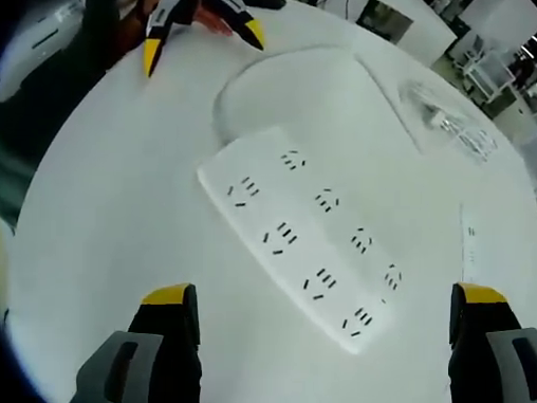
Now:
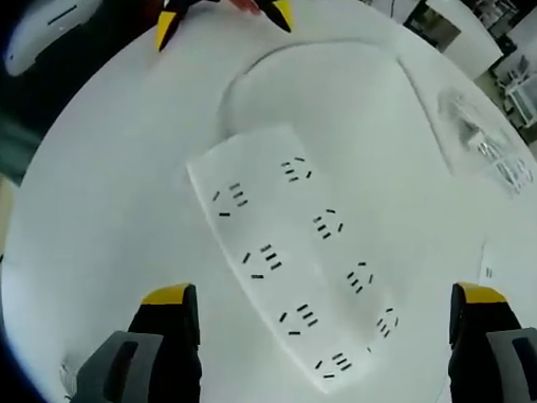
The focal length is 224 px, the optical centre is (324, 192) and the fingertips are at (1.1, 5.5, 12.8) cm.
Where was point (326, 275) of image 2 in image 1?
[334, 241]
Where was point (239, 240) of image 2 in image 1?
[257, 224]
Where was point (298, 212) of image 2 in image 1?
[301, 193]
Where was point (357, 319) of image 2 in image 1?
[367, 276]
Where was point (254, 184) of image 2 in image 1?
[261, 176]
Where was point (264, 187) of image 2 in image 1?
[270, 177]
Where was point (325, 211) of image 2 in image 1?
[322, 190]
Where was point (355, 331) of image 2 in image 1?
[367, 286]
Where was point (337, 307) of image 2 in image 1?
[348, 267]
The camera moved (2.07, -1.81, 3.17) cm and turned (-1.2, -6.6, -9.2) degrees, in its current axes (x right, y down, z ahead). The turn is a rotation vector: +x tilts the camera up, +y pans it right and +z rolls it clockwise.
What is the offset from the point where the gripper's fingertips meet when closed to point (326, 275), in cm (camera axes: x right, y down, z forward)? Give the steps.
Same point in image 1: (334, 241)
Lens distortion: too large to triangulate
Depth by eye ≈ 14.4 cm
Right of the camera ≈ 0.1 cm
Down from the camera ≈ 5.6 cm
From the fingertips = (right, down, depth) - fingertips = (0.1, 5.6, 14.4) - (1.1, 5.5, 12.8) = (-1.0, 0.1, 1.6) cm
Would closing now pinch that exact spot? no
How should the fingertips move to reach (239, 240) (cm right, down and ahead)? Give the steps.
Same point in image 1: (257, 224)
Lens distortion: small
Corrected for the turn = (257, 224) rotated by (1.2, 6.6, 9.2) degrees = (281, 210)
Disparity in x = 281 - 239 = 42 px
Pixels from centre = 281 - 324 = -43 px
Depth = (focal length · move right - pixels from centre · move ahead) / disparity = (224 · 2.07 - (-43) · 3.17) / 42 = (463.68 - (-136.31)) / 42 = 599.99 / 42 = 14.3 cm
Right of the camera ≈ -5.8 cm
Down from the camera ≈ 3.3 cm
From the fingertips = (right, down, depth) - fingertips = (-5.8, 3.3, 14.3) - (1.1, 5.5, 12.8) = (-6.9, -2.2, 1.5) cm
Would closing now pinch that exact spot? no
